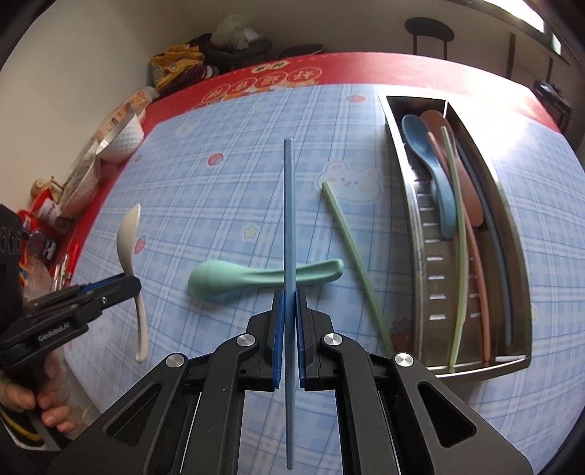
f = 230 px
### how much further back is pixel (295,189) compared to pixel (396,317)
77 mm

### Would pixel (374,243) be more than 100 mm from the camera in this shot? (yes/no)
yes

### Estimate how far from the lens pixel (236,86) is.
415 mm

